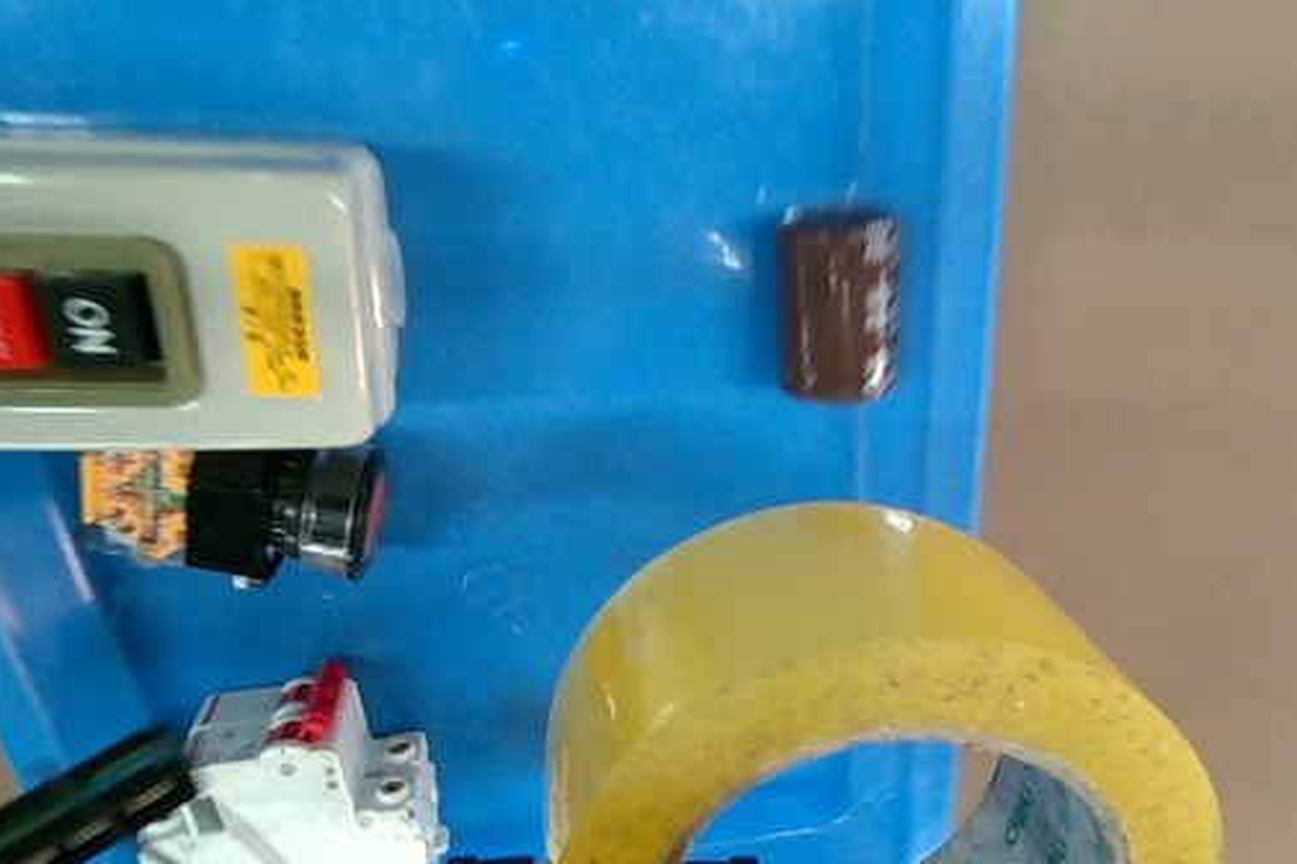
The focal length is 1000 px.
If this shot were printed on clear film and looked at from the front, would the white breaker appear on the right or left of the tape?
left
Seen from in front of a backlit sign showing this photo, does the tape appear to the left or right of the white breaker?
right
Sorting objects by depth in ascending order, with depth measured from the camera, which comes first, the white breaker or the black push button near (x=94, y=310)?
the black push button
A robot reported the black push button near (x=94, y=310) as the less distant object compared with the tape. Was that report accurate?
no
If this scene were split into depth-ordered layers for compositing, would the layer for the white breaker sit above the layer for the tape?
no
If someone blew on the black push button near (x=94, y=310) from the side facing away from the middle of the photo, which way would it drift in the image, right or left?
right
